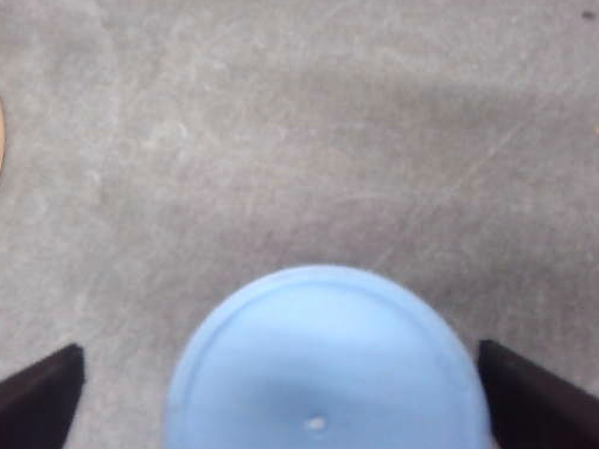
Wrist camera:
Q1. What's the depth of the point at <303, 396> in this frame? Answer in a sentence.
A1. Measured from the camera, the point at <303, 396> is 9.3 cm away.

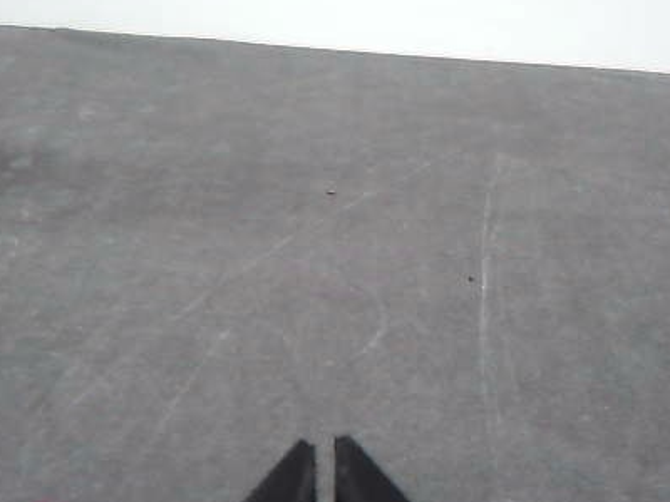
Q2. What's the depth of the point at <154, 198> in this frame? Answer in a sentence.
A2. Measured from the camera, the point at <154, 198> is 43.0 cm away.

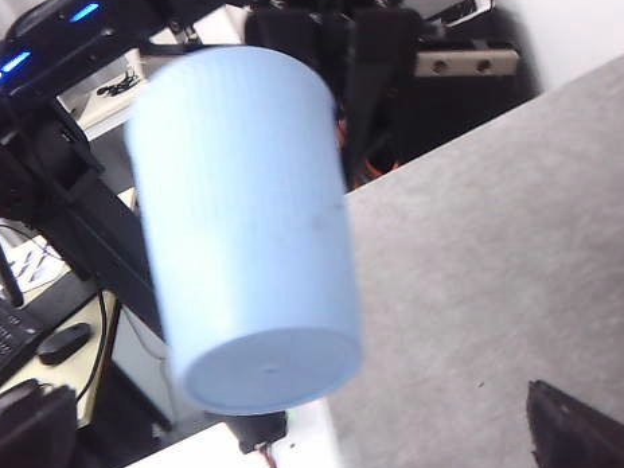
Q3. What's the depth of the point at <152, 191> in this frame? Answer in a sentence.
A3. Measured from the camera, the point at <152, 191> is 19.5 cm away.

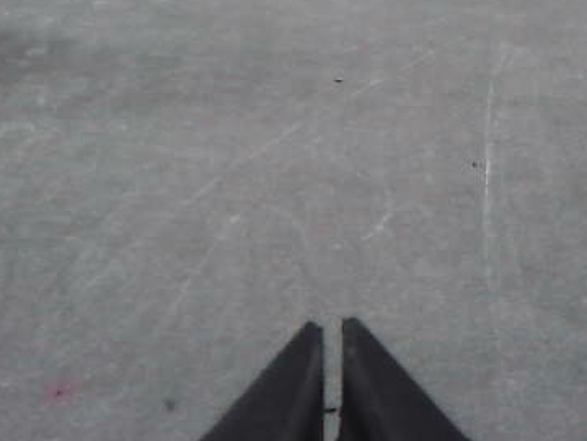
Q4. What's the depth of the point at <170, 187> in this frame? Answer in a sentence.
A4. Measured from the camera, the point at <170, 187> is 35.0 cm away.

